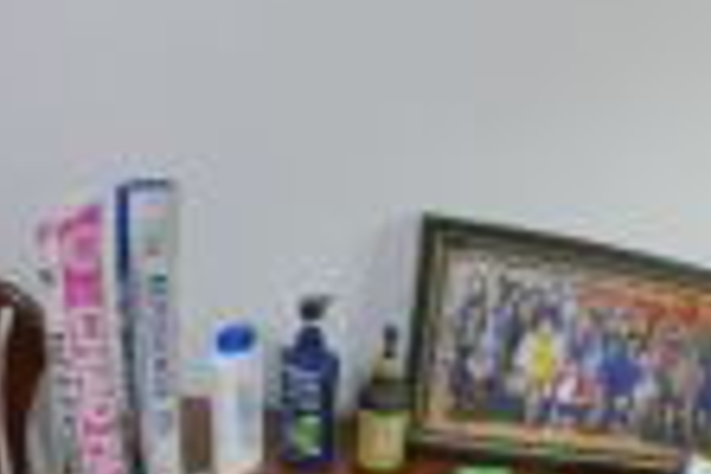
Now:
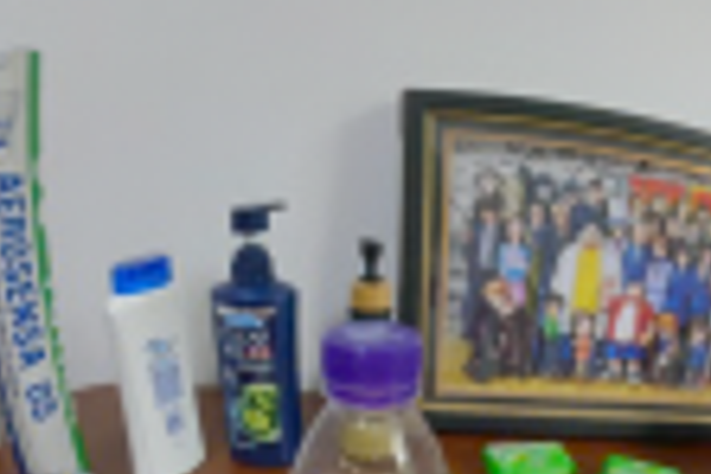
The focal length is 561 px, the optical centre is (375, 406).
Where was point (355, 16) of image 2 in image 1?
[392, 143]
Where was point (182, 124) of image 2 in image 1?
[255, 212]
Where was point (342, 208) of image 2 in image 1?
[370, 292]
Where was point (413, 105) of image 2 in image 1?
[427, 225]
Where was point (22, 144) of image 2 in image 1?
[168, 253]
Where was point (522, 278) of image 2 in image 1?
[493, 354]
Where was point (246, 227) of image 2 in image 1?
[309, 315]
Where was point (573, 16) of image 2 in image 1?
[557, 151]
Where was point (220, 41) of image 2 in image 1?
[289, 150]
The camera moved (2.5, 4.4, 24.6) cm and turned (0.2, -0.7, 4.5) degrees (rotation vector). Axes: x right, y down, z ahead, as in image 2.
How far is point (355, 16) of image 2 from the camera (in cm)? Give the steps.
Same point in image 1: (392, 143)
Lens distortion: too large to triangulate
Depth by eye ≈ 48.9 cm
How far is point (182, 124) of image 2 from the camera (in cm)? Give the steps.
Same point in image 1: (255, 212)
Lens distortion: too large to triangulate
Depth by eye ≈ 54.0 cm
